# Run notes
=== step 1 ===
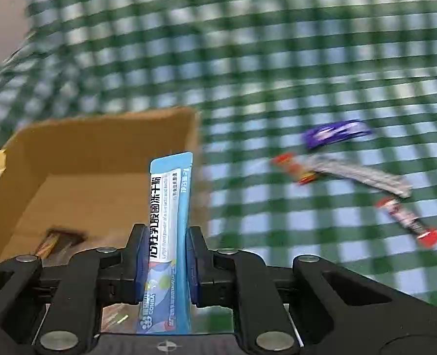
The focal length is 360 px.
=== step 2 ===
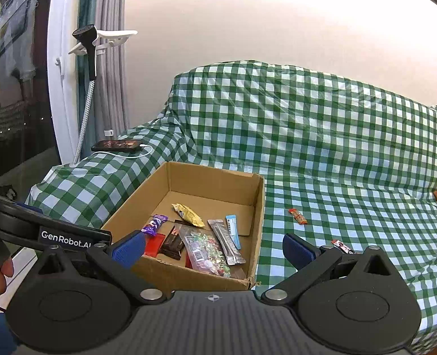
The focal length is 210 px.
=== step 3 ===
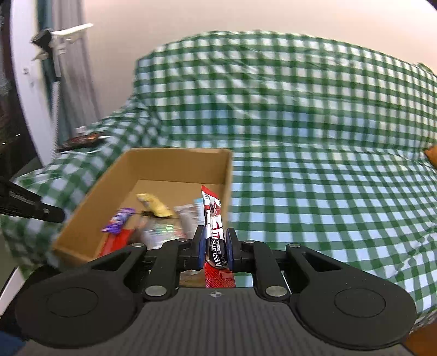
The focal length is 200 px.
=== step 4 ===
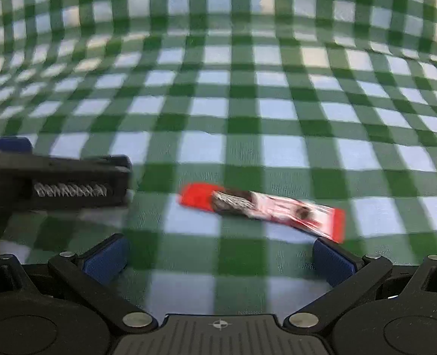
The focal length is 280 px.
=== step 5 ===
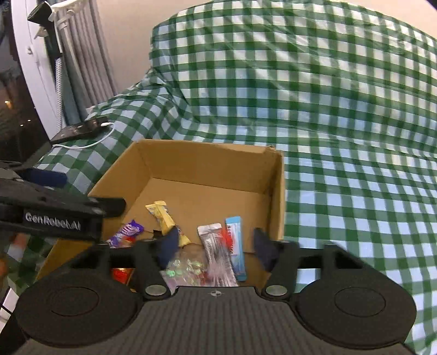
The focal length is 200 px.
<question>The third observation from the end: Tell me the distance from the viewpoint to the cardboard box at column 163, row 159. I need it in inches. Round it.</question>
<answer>20</answer>
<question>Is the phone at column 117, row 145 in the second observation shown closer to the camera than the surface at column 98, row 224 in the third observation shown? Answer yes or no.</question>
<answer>no</answer>
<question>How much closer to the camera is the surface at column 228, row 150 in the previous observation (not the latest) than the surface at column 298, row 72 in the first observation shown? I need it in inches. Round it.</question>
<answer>20</answer>
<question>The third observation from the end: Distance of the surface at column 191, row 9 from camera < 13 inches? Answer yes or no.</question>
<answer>no</answer>
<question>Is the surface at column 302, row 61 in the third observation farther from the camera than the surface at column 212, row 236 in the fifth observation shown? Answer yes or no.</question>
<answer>yes</answer>
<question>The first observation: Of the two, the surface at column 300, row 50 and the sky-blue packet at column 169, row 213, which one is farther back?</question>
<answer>surface at column 300, row 50</answer>
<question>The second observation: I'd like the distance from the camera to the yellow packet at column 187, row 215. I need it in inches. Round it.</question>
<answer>20</answer>
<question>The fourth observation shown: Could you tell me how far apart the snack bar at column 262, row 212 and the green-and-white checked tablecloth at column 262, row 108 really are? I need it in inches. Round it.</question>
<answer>5</answer>
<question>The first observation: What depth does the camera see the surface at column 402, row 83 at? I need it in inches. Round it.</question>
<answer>25</answer>
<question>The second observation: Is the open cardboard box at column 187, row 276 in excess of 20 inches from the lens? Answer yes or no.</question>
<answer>no</answer>
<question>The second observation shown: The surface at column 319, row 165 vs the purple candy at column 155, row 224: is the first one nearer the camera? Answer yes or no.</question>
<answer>no</answer>
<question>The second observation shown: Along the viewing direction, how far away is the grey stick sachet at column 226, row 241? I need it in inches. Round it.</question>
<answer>18</answer>
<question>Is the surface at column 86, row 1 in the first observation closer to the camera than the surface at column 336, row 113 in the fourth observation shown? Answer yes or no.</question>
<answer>no</answer>
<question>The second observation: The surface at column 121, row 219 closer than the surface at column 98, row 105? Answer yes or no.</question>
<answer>yes</answer>
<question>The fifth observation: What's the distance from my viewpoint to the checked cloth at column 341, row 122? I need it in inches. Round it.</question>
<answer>19</answer>
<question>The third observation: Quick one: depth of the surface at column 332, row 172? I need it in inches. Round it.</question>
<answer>23</answer>
